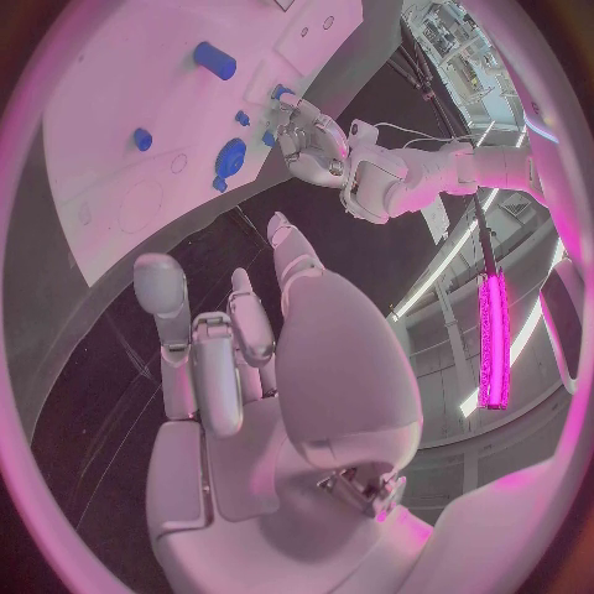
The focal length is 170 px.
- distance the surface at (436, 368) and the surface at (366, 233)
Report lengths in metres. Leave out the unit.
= 2.621
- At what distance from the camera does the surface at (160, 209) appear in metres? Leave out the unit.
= 0.172
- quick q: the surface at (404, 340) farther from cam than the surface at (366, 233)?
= Yes.
